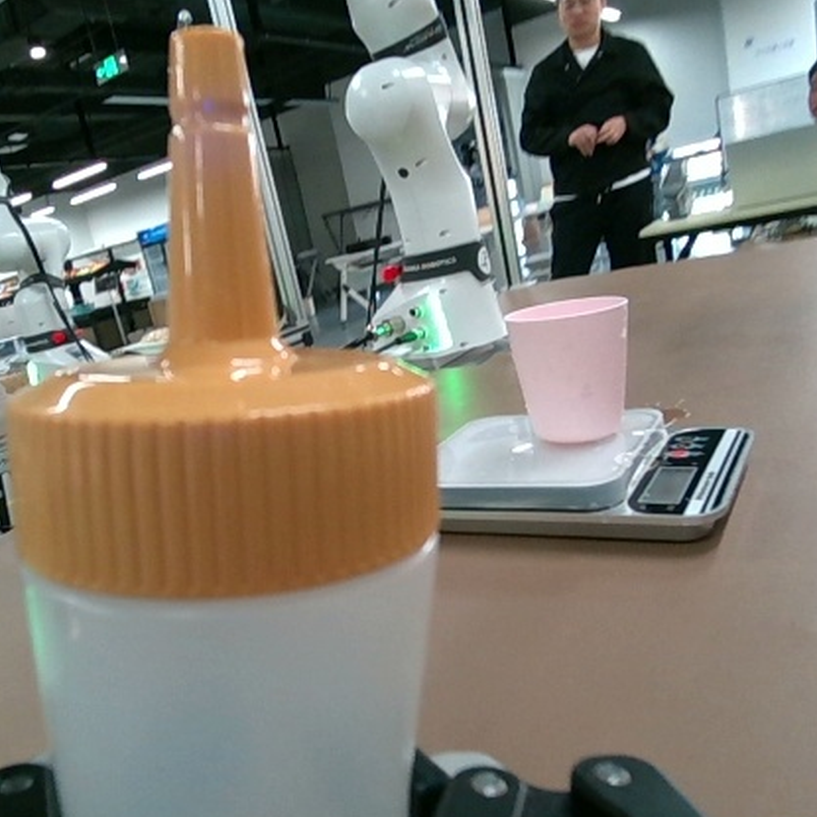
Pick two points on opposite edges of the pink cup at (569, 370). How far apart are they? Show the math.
Real size ~ 6.5 cm
Edge pixels: (518, 370), (625, 370)
Apparent size = 625 - 518 = 107 px
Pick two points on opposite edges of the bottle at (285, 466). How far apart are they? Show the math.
Real size ~ 4.7 cm
Edge pixels: (12, 466), (436, 466)
Apparent size = 436 - 12 = 424 px
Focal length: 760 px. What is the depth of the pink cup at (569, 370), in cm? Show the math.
Depth = focal length * real size / apparent size = 760 * 6.5 / 107 = 46.2 cm
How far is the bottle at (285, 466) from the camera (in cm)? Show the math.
Depth = focal length * real size / apparent size = 760 * 4.7 / 424 = 8.4 cm
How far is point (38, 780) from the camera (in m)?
0.113
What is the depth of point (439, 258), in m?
1.027
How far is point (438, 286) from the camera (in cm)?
102.8
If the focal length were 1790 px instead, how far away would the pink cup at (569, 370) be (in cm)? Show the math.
Depth = focal length * real size / apparent size = 1790 * 6.5 / 107 = 108.7 cm
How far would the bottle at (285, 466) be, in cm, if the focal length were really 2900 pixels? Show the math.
Depth = focal length * real size / apparent size = 2900 * 4.7 / 424 = 32.1 cm
